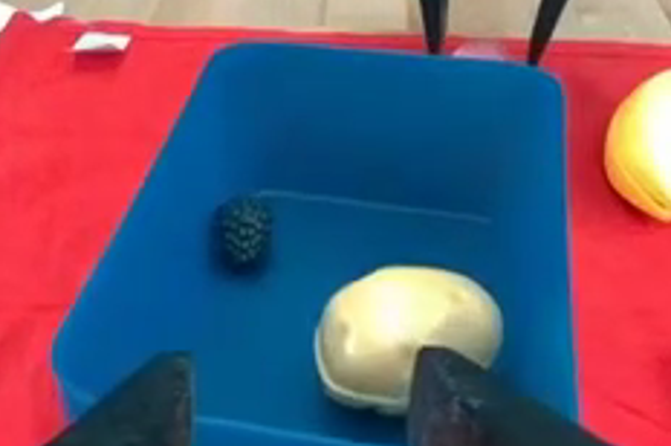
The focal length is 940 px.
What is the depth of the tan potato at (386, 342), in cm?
28.4
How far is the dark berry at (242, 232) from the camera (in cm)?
35.1
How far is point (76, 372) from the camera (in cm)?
23.3
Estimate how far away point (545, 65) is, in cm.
46.7
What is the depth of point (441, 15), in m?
0.432
